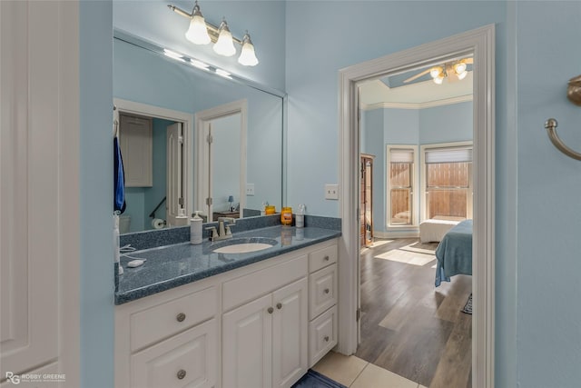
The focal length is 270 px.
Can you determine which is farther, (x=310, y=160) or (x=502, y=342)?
(x=310, y=160)

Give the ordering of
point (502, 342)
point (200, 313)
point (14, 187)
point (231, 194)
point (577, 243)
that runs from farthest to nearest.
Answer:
point (231, 194) → point (502, 342) → point (200, 313) → point (14, 187) → point (577, 243)

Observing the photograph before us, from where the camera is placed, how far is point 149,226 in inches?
60.8

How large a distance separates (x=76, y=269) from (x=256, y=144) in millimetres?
1638

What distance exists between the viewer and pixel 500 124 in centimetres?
138

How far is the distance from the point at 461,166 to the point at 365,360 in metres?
5.34

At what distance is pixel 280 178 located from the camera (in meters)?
2.34

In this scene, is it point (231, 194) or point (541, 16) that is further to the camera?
point (231, 194)

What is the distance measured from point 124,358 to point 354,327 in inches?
61.4

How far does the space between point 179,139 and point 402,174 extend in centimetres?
557

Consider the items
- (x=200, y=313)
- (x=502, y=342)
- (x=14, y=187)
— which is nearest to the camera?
(x=14, y=187)

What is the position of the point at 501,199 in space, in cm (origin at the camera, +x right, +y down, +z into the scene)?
(109, 3, 139)

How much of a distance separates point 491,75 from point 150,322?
6.29 ft

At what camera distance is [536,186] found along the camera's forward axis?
59cm

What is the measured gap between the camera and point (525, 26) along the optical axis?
1.97 feet

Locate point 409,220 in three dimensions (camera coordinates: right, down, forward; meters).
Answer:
(2.73, 0.60, 6.16)

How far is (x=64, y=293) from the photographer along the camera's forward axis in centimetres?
75

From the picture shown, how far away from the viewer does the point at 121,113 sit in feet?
4.75

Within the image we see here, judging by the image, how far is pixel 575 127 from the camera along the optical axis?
56cm

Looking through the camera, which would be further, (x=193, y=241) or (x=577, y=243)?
(x=193, y=241)

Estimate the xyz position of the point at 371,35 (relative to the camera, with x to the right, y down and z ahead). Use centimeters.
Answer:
(56, -109, 186)

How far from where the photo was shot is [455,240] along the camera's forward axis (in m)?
2.89

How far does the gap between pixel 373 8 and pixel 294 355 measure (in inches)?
91.1
